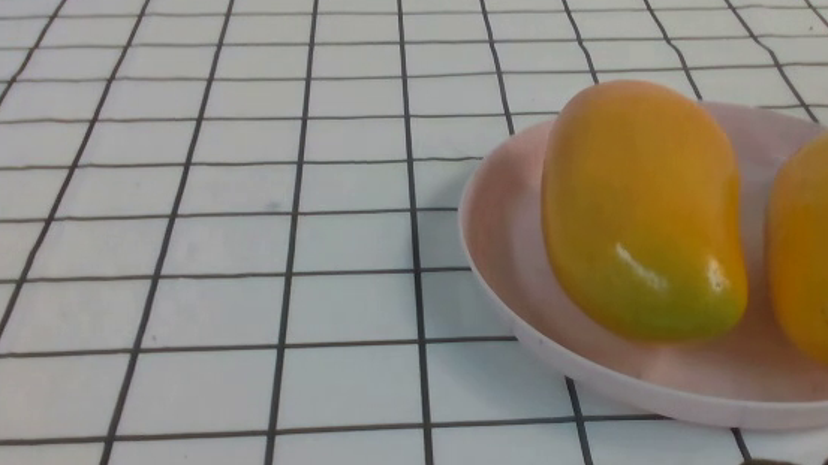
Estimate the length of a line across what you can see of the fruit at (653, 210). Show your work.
True size ≈ 6.3 cm
Endpoints: (542, 219), (737, 204)
Size in pixels = sqrt((737 - 542)^2 + (219 - 204)^2) = 196 px
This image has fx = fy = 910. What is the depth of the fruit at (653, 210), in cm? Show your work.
Depth = focal length * true size / size in pixels = 910 * 6.3 / 196 = 29.2 cm
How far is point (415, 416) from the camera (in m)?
0.289
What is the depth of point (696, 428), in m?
0.288
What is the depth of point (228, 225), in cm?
36.5
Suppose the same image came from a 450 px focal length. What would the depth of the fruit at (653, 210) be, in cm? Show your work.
Depth = focal length * true size / size in pixels = 450 * 6.3 / 196 = 14.5 cm
